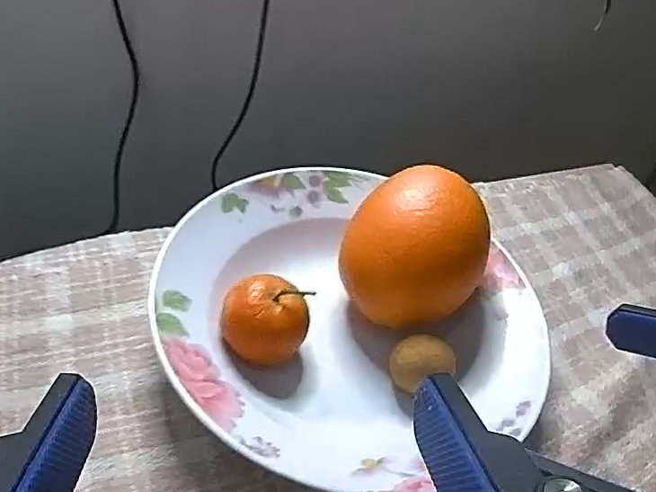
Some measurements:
[request] For a 1.7 inches opening, is the large orange at (418, 237) narrow enough?
[reply] nope
[request] Find the depth of the large orange at (418, 237). Answer in a sentence.
[reply] I'd estimate 8.6 inches.
